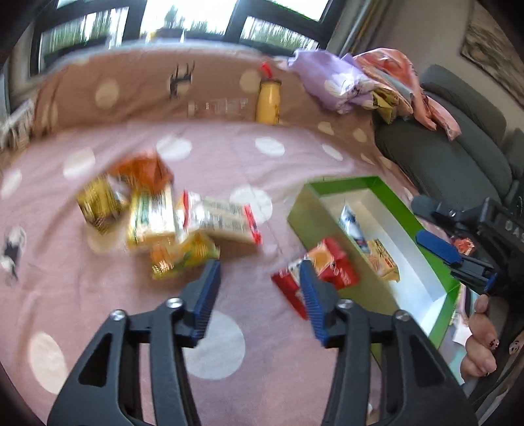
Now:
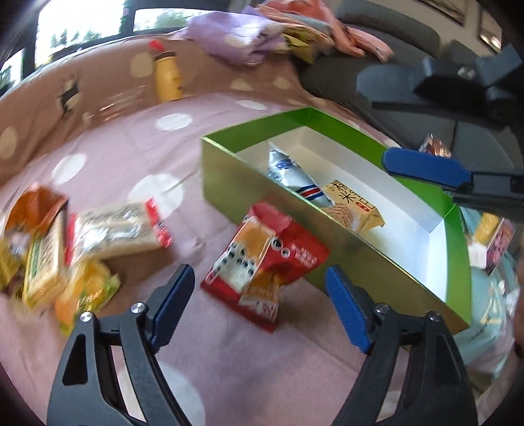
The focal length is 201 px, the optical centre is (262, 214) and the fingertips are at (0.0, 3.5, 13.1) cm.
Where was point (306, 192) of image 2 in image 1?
[358, 242]
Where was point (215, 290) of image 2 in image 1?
[283, 281]
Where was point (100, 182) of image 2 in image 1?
[203, 174]
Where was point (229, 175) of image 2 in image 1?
[312, 213]
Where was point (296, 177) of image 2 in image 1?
[355, 230]
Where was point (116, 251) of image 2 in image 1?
[224, 234]
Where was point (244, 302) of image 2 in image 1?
[299, 294]
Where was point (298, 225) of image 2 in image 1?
[347, 259]
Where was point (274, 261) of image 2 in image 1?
[328, 275]
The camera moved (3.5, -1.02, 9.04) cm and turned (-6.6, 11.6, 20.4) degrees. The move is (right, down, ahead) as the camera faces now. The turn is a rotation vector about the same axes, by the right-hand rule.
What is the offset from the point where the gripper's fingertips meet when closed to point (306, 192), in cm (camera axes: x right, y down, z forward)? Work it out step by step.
In image 1: (358, 242)
Lens distortion: small
Corrected for the turn = (358, 242) rotated by (6.6, -11.6, -20.4) degrees = (312, 192)
Disparity in x = 312 − 306 = 6 px, too small to triangulate
Depth by eye ≈ 14.2 cm
Right of the camera = (x − centre x) × depth ÷ focal length = (306 − 262) × 14.2 ÷ 201 = 3.1 cm
Down from the camera = (y − centre y) × depth ÷ focal length = (192 − 214) × 14.2 ÷ 201 = -1.6 cm
From the fingertips = (right, down, depth) − fingertips = (3.1, -1.6, 14.2) − (0.0, 3.5, 13.1) = (3.1, -5.1, 1.1) cm
Between the fingers? no
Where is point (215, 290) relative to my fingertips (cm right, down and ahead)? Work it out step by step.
In image 1: (283, 281)
Lens distortion: too large to triangulate
Depth by eye ≈ 14.2 cm
Right of the camera ≈ -3.6 cm
Down from the camera ≈ 5.8 cm
From the fingertips = (right, down, depth) − fingertips = (-3.6, 5.8, 14.2) − (0.0, 3.5, 13.1) = (-3.6, 2.3, 1.1) cm
Between the fingers? no
